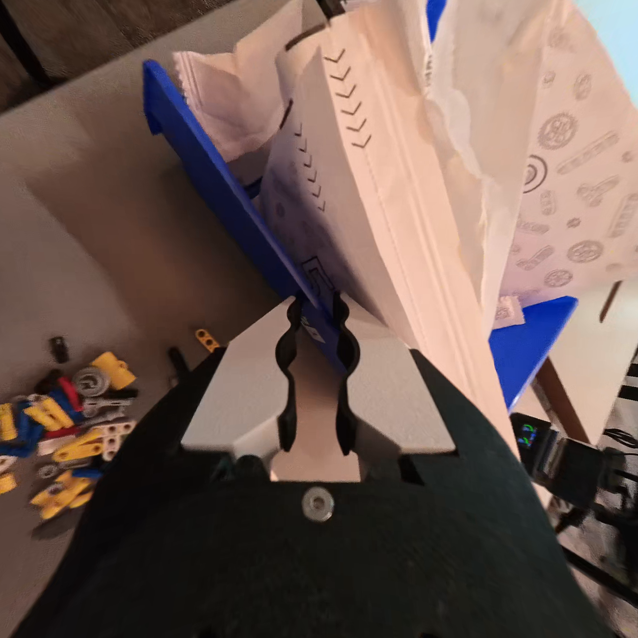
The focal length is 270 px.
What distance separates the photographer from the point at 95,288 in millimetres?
172

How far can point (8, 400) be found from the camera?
0.510 feet

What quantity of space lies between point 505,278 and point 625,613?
464.8 centimetres

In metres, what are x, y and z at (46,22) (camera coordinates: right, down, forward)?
(-0.667, -0.725, 0.655)

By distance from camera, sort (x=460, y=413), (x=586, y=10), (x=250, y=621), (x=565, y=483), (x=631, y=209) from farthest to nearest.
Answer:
1. (x=586, y=10)
2. (x=565, y=483)
3. (x=631, y=209)
4. (x=460, y=413)
5. (x=250, y=621)

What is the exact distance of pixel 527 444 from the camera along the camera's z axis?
13.80 inches

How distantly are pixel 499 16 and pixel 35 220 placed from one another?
0.819 ft

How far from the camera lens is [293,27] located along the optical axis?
168 mm

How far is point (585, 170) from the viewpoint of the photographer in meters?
0.17

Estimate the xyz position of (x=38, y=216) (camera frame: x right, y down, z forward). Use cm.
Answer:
(-16.6, -6.1, 15.9)

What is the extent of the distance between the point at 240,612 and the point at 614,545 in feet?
13.65

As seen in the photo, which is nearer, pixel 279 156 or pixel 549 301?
pixel 279 156

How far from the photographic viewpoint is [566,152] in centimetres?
16.5

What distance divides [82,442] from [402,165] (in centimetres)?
22.6

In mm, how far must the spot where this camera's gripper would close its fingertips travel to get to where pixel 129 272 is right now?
131

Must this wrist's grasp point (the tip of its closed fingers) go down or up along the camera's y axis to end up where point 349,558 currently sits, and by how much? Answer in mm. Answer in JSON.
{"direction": "down", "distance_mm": 53}

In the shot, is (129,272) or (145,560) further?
(129,272)

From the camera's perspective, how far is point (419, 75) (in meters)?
0.09

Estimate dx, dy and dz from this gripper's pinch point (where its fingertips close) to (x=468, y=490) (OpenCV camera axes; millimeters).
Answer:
(31, 50, -97)

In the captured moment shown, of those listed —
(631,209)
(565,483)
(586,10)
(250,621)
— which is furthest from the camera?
(586,10)

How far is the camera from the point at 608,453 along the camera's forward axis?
217.8cm

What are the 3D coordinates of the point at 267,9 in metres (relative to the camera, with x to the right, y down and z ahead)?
(-0.041, -0.245, 0.212)

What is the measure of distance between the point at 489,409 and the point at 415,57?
147mm

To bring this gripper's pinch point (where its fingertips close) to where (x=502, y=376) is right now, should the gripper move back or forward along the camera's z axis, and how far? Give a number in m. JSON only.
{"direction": "forward", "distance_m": 0.066}

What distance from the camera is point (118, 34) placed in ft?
2.35

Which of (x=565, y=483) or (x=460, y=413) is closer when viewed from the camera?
(x=460, y=413)

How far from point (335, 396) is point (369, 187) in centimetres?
20.3
